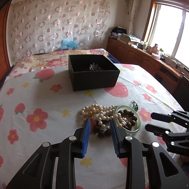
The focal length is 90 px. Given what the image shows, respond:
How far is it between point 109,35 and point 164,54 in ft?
4.607

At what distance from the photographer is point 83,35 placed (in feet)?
5.639

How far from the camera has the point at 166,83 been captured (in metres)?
1.081

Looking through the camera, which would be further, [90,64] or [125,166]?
[90,64]

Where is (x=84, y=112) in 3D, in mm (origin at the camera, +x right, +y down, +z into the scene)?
(-20, 37, 180)

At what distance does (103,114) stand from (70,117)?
6.6cm

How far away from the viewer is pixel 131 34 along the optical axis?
157.5 centimetres

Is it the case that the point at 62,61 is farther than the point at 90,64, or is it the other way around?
the point at 62,61

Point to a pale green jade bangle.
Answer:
(137, 126)

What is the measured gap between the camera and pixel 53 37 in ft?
4.865

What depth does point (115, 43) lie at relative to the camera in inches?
71.22

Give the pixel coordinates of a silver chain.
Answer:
(135, 105)

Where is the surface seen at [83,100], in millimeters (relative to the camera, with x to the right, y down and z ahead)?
(-26, 15, 212)

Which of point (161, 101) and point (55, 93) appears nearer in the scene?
point (55, 93)

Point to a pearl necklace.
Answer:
(101,112)

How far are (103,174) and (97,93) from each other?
0.186 m

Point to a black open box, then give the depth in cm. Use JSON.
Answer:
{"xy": [92, 72], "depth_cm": 20.8}

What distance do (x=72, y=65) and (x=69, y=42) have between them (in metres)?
1.841

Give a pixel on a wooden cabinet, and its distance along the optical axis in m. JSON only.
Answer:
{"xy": [144, 58], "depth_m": 1.223}

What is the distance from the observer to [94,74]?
214 millimetres

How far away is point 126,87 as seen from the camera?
0.280 meters

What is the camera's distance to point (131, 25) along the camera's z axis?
1.496 meters

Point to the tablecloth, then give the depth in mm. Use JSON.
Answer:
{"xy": [42, 94], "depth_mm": 207}
